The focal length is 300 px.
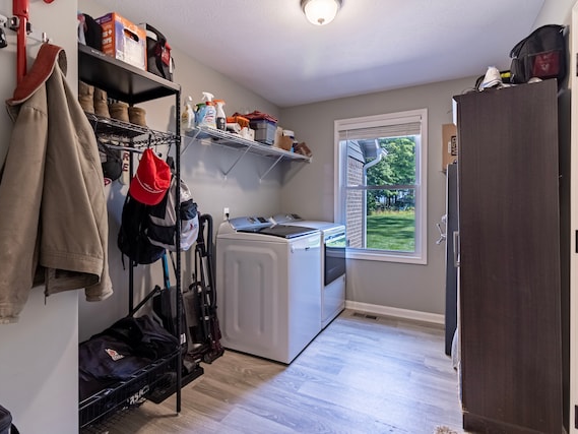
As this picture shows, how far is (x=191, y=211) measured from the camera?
1.84 meters

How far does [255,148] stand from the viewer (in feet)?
9.68

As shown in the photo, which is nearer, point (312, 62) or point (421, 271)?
point (312, 62)

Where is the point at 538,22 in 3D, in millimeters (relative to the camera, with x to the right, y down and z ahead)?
(1596, -1239, 1962)

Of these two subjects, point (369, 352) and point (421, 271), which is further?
point (421, 271)

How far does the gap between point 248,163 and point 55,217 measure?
228 centimetres

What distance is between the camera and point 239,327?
8.06 feet

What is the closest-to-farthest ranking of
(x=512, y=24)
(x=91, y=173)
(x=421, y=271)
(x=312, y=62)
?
(x=91, y=173) → (x=512, y=24) → (x=312, y=62) → (x=421, y=271)

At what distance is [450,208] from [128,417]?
246cm

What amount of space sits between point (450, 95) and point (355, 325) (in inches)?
96.1

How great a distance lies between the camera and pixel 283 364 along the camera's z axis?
2.29 m

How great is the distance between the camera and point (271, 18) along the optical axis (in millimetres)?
1976

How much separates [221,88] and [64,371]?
244 cm

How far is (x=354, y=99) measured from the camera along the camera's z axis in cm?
340

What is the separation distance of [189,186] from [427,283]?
250 centimetres

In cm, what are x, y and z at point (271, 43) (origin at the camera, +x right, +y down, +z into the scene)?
(-13, -131, 228)

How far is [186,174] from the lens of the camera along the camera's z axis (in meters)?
2.44

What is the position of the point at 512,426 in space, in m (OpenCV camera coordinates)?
(1.12, 1.05, 1.53)

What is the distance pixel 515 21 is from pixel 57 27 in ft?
8.53

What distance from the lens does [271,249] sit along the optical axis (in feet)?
7.50

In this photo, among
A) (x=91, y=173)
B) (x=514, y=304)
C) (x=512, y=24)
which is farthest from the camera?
(x=512, y=24)

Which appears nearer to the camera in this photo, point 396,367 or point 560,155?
point 560,155

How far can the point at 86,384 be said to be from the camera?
4.58 feet
